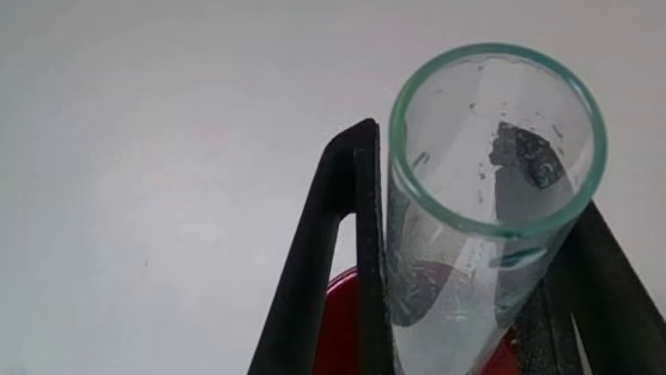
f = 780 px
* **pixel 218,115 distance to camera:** 14.8 inches.
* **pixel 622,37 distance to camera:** 12.6 inches.
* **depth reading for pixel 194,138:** 14.9 inches.
